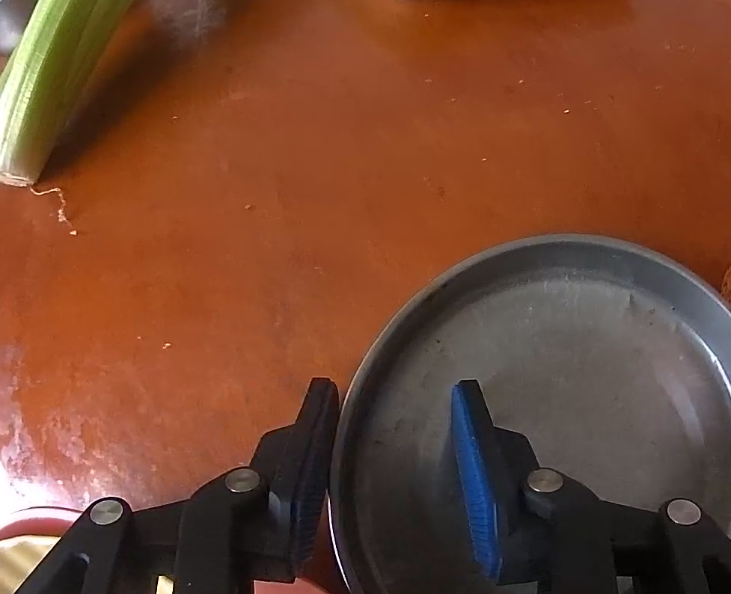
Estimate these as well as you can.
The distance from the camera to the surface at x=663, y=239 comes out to 5.8 inches.
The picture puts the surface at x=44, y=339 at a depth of 5.8 inches.
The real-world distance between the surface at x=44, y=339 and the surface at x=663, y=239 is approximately 9.5 inches.
